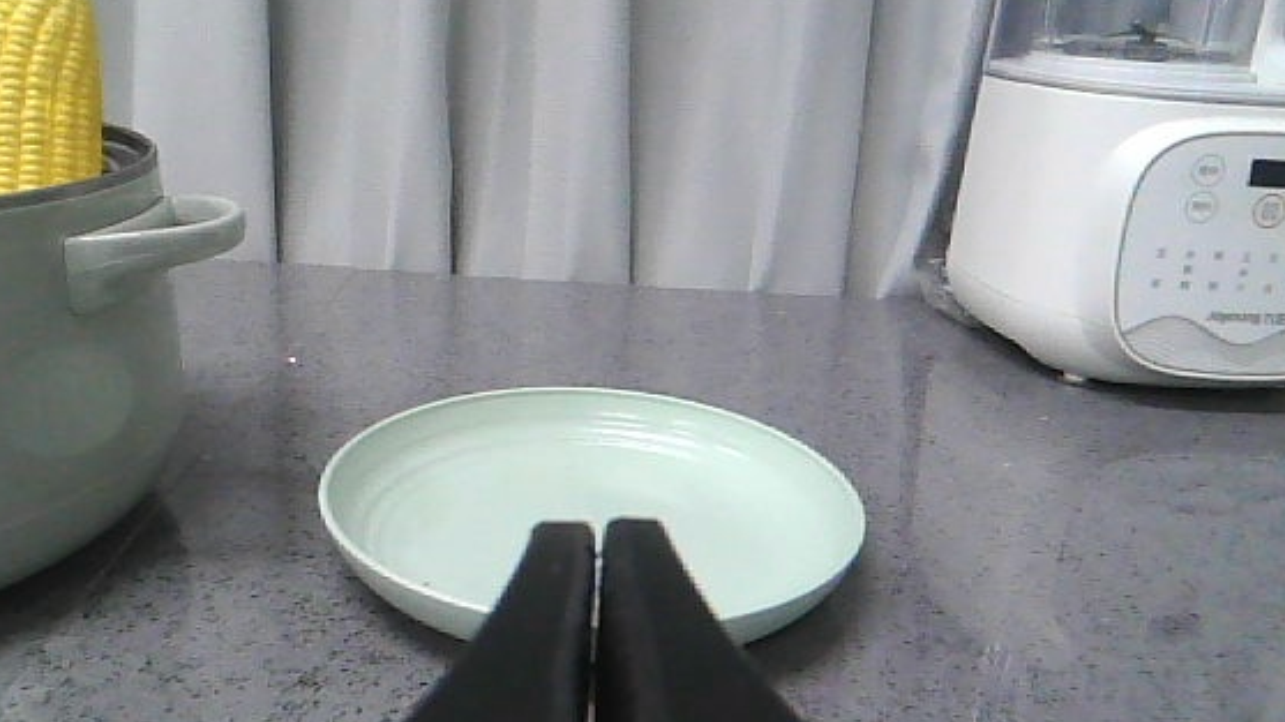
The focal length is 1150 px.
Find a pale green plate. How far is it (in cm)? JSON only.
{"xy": [559, 471], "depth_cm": 47.5}
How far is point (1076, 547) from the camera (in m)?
0.464
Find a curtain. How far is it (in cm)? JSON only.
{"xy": [559, 10], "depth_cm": 76.9}
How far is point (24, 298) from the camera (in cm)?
33.9
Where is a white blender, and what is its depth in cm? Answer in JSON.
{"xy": [1156, 194], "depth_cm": 59.2}
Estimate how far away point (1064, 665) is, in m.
0.381
